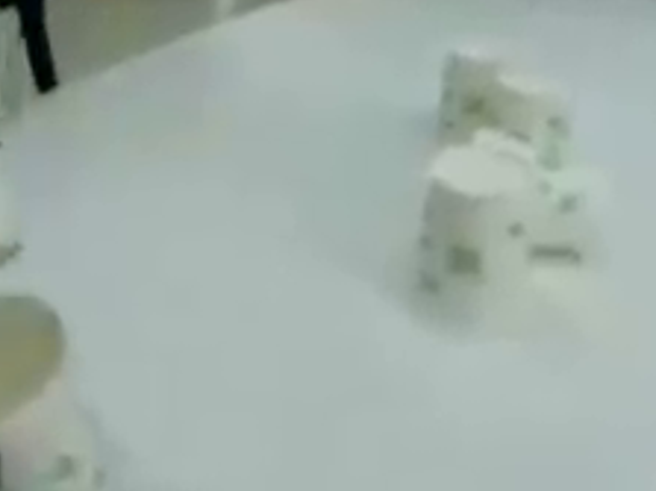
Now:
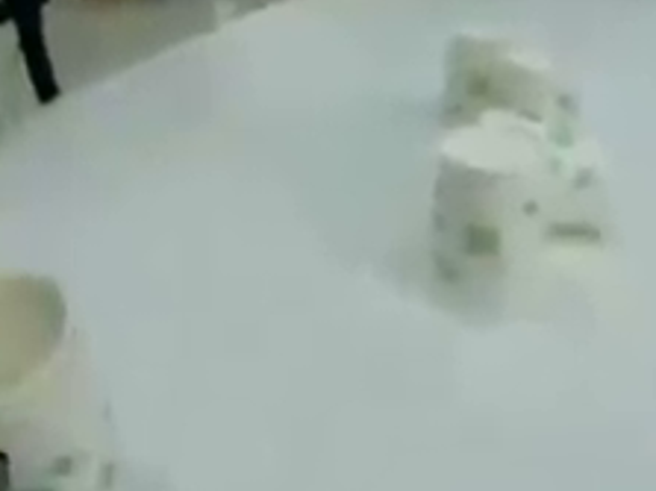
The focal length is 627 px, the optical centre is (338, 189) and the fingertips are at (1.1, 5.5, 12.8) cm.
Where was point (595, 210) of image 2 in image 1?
[580, 234]
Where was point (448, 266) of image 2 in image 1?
[434, 283]
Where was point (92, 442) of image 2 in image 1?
[81, 450]
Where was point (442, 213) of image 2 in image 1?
[429, 233]
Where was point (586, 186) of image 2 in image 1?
[571, 211]
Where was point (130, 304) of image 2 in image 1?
[122, 305]
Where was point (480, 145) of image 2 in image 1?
[469, 167]
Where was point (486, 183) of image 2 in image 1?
[470, 207]
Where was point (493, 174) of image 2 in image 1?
[477, 198]
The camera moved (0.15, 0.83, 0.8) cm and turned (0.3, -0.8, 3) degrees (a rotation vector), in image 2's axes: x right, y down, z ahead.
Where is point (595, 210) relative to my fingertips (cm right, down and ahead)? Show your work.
Same point in image 1: (580, 234)
Lens distortion: too large to triangulate
Depth ≈ 34.2 cm
Right of the camera ≈ 14.9 cm
Down from the camera ≈ 1.2 cm
Offset = (right, down, depth) - fingertips = (14.9, 1.2, 34.2) - (1.1, 5.5, 12.8) = (13.8, -4.3, 21.4) cm
Between the fingers? no
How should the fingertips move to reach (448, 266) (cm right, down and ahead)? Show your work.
Same point in image 1: (434, 283)
Lens distortion: small
With the camera's turn undone = (434, 283) rotated by (-0.3, 0.8, -3) degrees = (448, 281)
Disparity in y = 281 - 266 = 15 px
Pixels from centre = 281 - 189 = 92 px
Depth = (focal length × move down - pixels from centre × move ahead) / disparity = (627 × 0.83 - 92 × 0.8) / 15 = (520.41 - 73.6) / 15 = 446.81 / 15 = 29.8 cm
Right of the camera = (x - centre x) × depth / focal length = (448 - 338) × 29.8 / 627 = 5.2 cm
Down from the camera = (y - centre y) × depth / focal length = (266 - 189) × 29.8 / 627 = 3.7 cm
Offset = (right, down, depth) - fingertips = (5.2, 3.7, 29.8) - (1.1, 5.5, 12.8) = (4.1, -1.8, 17.0) cm
Between the fingers? no
